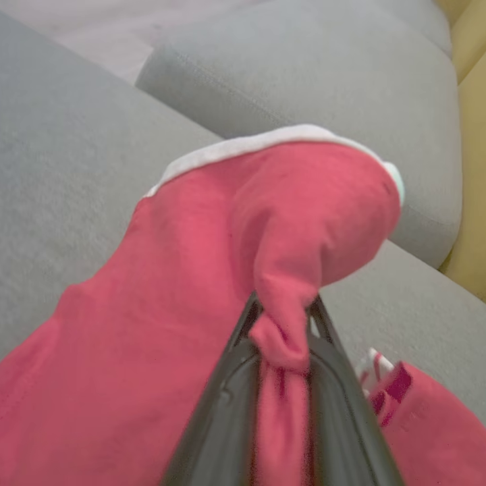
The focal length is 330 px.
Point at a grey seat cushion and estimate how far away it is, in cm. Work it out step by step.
Position in the image: (322, 63)
Endpoints: (215, 19), (460, 168)
Span in the image = √((460 - 215)² + (168 - 19)²) = 287 px
Physical span ≈ 53.6 cm
Depth = focal length × physical span / span in the image = 330 × 53.6 / 287 = 61.6 cm
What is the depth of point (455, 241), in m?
0.550
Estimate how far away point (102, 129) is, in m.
0.264
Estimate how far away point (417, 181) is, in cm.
53.0
